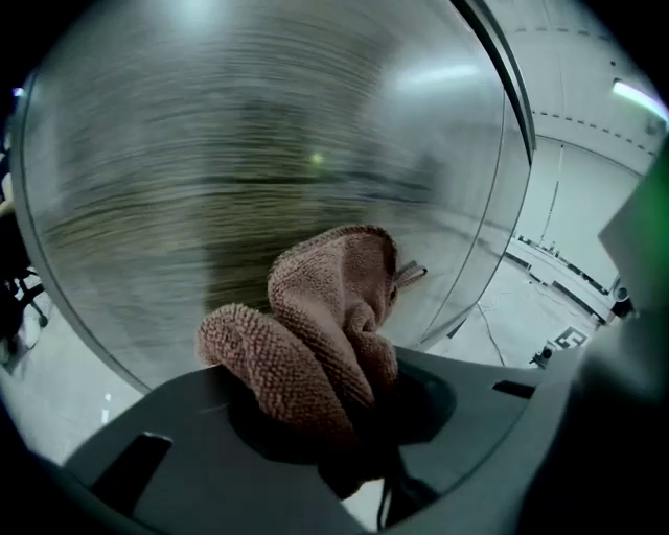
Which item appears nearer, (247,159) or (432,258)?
(247,159)

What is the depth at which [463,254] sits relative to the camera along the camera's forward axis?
0.17 metres

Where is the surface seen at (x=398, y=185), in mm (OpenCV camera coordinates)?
(32, -42, 73)

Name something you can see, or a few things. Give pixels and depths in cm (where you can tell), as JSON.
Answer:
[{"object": "sink cabinet", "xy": [261, 137], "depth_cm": 3.9}, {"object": "pink cloth", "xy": [313, 312]}]

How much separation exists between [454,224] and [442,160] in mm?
64

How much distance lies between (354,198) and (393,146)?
1.27 inches

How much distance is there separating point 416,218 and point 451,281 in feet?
0.50

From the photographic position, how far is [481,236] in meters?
0.18

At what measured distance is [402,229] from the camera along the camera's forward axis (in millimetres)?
92

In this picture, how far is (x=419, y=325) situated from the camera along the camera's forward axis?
8.26 inches

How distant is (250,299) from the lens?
83 millimetres

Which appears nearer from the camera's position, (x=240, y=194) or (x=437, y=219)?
(x=240, y=194)

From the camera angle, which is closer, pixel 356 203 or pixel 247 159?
pixel 247 159

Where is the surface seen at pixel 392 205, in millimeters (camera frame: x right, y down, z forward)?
(34, -37, 90)

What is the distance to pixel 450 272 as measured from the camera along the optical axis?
0.17 meters

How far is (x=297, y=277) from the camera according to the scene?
7.9 centimetres

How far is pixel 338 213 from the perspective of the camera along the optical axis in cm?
8.1

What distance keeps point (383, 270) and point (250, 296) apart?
82mm
